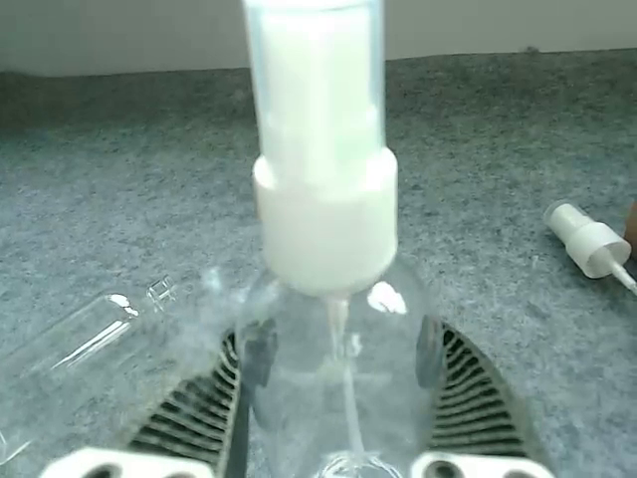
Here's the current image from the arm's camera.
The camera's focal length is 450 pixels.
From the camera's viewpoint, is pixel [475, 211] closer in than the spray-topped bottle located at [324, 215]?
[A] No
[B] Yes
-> [A]
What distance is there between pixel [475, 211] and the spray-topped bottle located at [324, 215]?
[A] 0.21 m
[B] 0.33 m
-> [A]
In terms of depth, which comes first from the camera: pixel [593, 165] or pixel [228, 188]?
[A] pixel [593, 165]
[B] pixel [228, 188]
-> [A]
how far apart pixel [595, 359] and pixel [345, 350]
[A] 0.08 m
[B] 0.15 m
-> [B]
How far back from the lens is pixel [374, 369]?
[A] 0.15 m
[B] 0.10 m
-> [B]
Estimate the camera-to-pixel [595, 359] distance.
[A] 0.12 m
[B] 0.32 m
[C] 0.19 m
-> [C]
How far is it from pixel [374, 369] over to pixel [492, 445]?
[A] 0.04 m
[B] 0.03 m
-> [B]
